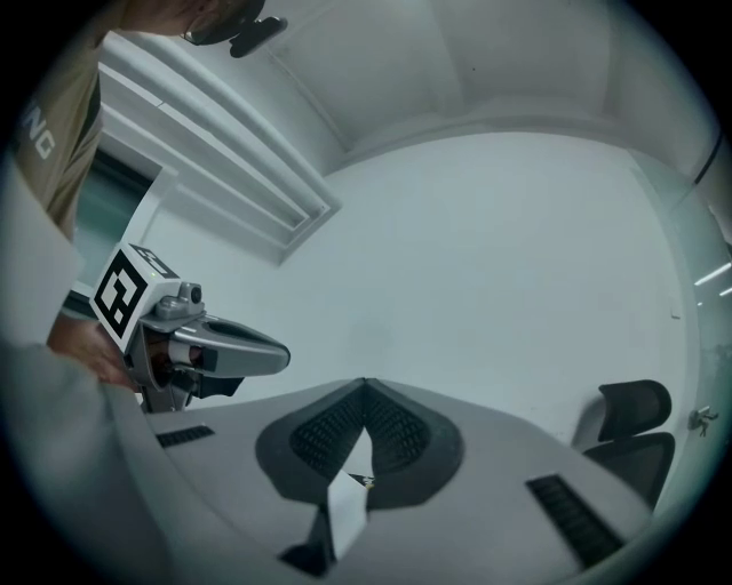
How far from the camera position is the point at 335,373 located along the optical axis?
71.3cm

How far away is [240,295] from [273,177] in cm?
81.5

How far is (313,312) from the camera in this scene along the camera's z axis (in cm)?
89.2

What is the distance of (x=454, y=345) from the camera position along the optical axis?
535 mm

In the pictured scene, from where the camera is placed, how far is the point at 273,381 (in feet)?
2.892

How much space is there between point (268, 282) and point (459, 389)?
4.387 ft

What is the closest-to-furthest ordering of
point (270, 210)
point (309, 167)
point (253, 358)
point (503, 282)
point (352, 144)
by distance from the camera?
point (253, 358) < point (503, 282) < point (309, 167) < point (270, 210) < point (352, 144)

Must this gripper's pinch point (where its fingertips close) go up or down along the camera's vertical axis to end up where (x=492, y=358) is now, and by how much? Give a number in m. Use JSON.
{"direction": "down", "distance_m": 0.165}

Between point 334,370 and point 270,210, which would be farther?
point 270,210

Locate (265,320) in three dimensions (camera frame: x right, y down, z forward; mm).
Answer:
(-713, 208, 1106)

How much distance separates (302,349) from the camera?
2.797ft

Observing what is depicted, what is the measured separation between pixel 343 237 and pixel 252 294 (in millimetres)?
781

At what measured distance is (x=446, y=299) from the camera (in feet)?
1.950

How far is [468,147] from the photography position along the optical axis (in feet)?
2.468

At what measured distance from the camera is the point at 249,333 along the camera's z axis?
16.7cm

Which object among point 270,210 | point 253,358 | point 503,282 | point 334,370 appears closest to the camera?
point 253,358

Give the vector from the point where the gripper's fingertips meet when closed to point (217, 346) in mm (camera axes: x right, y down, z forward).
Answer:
(-119, -6, 8)

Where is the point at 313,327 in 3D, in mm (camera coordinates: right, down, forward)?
(-275, 188, 861)

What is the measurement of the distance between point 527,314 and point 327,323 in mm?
821

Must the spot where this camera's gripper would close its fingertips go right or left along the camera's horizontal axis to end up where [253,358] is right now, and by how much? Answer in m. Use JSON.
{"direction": "left", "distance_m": 0.095}

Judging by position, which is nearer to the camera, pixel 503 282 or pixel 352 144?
pixel 503 282

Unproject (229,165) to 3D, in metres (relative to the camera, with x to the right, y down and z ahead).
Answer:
(-0.900, -0.824, 0.795)

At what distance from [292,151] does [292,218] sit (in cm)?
62.8

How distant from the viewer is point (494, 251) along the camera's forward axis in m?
0.558

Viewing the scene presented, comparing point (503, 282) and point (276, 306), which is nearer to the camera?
point (503, 282)

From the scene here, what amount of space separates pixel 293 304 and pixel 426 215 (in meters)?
0.882

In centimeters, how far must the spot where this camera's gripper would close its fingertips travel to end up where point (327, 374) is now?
72.5
